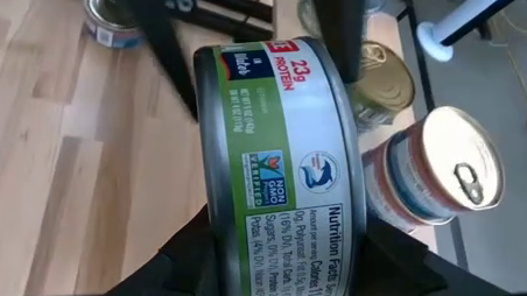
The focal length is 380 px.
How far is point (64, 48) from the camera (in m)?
0.475
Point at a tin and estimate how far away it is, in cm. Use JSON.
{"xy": [281, 154], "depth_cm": 8.3}
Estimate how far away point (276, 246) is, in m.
0.084
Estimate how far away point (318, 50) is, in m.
0.097
